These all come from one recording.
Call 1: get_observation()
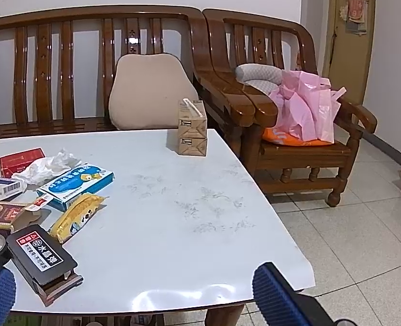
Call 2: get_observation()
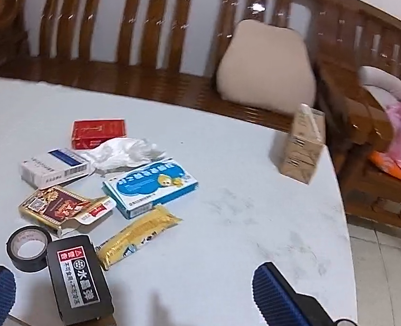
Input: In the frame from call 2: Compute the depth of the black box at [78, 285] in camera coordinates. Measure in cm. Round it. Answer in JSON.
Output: {"value_cm": 24}
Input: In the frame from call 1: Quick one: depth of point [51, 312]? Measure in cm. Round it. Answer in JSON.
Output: {"value_cm": 25}
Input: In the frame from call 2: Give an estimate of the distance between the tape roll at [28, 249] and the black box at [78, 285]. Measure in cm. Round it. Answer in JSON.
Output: {"value_cm": 9}
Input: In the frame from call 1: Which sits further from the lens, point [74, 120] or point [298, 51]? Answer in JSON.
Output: {"value": "point [298, 51]"}
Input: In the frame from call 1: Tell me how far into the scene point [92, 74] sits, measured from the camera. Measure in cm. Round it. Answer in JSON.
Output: {"value_cm": 142}
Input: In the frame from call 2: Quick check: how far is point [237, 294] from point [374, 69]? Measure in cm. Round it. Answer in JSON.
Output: {"value_cm": 127}
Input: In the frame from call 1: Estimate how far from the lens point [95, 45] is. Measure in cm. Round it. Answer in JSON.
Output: {"value_cm": 138}
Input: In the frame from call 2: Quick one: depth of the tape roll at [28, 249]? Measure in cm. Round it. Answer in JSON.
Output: {"value_cm": 28}
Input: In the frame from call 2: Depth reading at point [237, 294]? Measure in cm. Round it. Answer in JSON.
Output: {"value_cm": 30}
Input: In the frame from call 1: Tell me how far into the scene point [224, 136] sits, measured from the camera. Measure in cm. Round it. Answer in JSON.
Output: {"value_cm": 113}
